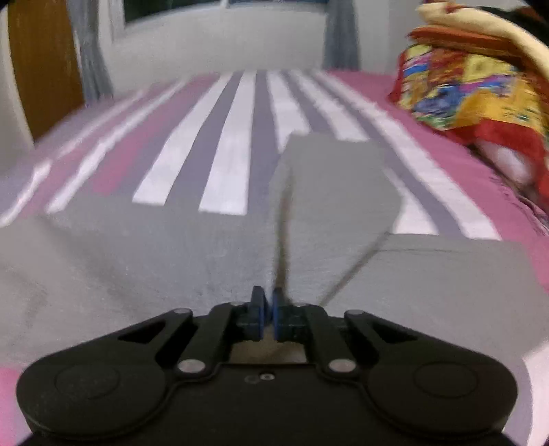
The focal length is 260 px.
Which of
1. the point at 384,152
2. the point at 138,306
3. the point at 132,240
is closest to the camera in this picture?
the point at 138,306

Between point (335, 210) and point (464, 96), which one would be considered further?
point (464, 96)

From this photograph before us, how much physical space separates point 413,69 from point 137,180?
31.54 inches

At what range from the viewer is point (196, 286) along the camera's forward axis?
0.196m

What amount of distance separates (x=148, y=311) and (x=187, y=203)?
138mm

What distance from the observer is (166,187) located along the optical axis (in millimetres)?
307

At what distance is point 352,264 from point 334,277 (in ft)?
0.072

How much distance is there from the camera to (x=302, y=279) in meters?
0.183

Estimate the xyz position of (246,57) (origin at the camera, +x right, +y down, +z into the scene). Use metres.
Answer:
(-0.172, -1.289, 1.506)

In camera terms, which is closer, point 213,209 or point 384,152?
point 213,209

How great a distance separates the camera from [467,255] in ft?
0.701

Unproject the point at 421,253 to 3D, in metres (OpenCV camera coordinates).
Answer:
(0.149, 0.018, 0.218)

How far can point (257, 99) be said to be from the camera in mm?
588

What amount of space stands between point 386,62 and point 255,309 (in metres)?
2.238

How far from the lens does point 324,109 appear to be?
517mm

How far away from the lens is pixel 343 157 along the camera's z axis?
31.8 centimetres

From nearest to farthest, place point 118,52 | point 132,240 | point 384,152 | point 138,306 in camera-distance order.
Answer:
point 138,306
point 132,240
point 384,152
point 118,52

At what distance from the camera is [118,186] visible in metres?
0.320

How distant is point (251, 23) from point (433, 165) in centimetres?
175.6

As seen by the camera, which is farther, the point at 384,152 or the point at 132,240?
the point at 384,152

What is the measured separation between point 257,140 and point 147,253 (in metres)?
0.266

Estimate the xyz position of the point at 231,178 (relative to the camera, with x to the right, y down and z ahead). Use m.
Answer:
(-0.050, -0.072, 0.315)

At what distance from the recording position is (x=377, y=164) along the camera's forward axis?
0.321m
